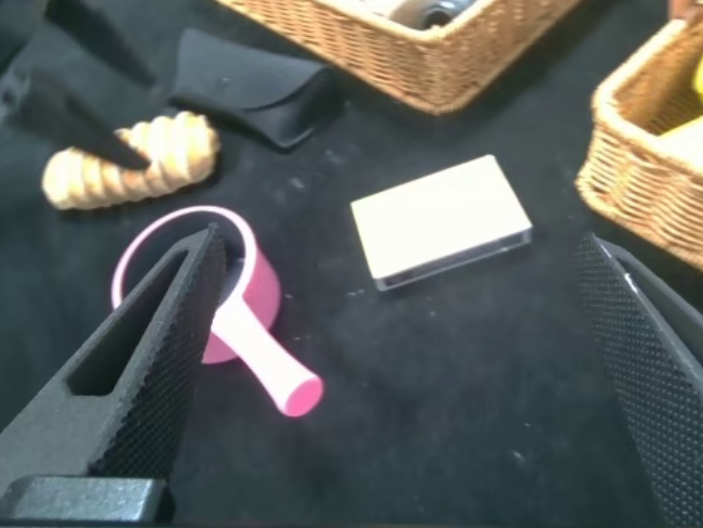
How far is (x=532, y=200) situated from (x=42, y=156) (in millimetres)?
448

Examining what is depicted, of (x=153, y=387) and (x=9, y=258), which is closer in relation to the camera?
(x=153, y=387)

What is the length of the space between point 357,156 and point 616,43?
0.690ft

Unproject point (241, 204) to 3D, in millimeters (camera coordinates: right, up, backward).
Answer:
(-83, 45, -368)

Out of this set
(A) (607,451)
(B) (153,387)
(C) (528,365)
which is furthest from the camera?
(C) (528,365)

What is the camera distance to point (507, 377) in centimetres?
25.3

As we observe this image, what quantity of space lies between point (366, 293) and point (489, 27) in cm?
20.2

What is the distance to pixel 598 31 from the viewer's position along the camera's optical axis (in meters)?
0.365

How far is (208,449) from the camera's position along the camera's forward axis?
276 mm

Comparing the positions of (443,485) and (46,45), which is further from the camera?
(46,45)

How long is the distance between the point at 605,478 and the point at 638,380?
0.157m

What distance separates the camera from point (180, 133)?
37.9cm

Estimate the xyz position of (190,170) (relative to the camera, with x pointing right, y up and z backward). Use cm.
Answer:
(-12.3, 7.2, -37.4)

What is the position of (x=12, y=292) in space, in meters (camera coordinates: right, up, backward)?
(-0.269, -0.022, -0.385)

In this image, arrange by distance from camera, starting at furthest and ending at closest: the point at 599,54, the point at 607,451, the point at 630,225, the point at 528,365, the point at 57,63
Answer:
the point at 57,63, the point at 599,54, the point at 630,225, the point at 528,365, the point at 607,451

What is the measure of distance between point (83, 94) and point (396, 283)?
0.417 m

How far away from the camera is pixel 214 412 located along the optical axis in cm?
28.7

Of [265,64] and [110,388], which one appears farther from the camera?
[265,64]

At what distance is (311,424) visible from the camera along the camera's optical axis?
269 millimetres

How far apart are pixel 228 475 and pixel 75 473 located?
0.219 m

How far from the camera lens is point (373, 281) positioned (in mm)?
304

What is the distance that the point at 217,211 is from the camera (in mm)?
292

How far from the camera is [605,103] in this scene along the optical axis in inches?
9.65
